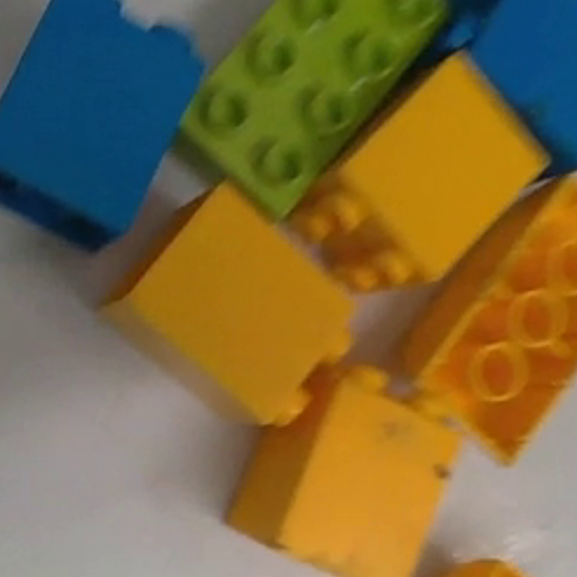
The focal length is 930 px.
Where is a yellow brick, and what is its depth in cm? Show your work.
Pixel: (223, 301)
Edges: (157, 242), (313, 370)
Apparent size = √((313 - 157)² + (370 - 242)²) = 202 px
Physical size ≈ 4.0 cm
Depth = focal length · physical size / apparent size = 930 · 4.0 / 202 = 18.4 cm
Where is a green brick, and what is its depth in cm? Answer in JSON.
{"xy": [324, 55], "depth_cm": 19.8}
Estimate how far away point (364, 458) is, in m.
0.190
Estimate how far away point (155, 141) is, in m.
0.176
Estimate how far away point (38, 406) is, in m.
0.203
